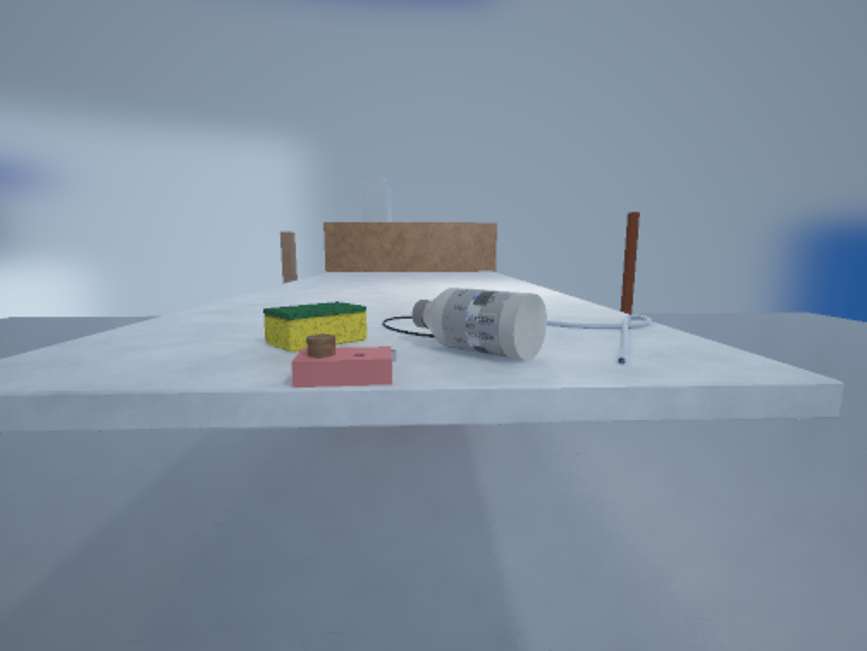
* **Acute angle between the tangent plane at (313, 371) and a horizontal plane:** 90°
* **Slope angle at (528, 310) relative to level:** 89°
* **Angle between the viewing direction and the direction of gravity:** 80°
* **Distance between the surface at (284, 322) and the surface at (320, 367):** 5.1 inches
